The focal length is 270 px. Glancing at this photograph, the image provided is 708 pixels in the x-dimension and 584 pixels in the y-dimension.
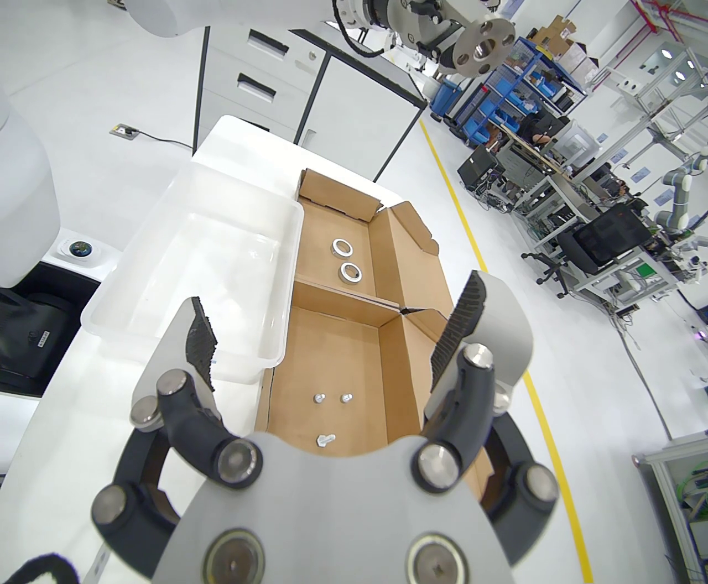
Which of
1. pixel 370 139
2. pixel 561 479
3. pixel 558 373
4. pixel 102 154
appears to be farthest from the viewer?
pixel 558 373

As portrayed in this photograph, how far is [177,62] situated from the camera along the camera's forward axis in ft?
6.760

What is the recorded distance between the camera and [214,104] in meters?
0.940

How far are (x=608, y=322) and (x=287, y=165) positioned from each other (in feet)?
14.602

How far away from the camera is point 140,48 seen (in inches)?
77.39

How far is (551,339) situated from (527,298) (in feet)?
1.421

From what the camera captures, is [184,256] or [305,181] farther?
[305,181]

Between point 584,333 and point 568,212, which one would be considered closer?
point 584,333

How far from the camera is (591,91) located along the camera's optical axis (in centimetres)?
459.1

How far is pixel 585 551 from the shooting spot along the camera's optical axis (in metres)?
1.248

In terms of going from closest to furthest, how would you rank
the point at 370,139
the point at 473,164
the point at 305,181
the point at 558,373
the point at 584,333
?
the point at 305,181, the point at 370,139, the point at 558,373, the point at 584,333, the point at 473,164

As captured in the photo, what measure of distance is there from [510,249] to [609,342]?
5.214 ft

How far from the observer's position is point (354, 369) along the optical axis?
0.447 metres

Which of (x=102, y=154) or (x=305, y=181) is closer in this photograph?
(x=305, y=181)

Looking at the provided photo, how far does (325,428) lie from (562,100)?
713.0cm

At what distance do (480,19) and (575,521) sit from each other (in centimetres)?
229.8

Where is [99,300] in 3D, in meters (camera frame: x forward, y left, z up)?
(0.254, 0.237, -0.018)

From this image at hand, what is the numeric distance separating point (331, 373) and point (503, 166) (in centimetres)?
432.2

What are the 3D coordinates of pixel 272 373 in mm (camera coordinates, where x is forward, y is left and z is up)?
(363, 95, -124)

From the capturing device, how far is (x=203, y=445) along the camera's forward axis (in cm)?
6.3

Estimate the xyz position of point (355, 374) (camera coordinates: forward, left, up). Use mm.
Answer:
(442, -22, -154)

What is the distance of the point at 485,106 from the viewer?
15.898 ft

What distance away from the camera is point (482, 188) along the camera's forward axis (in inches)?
141.52
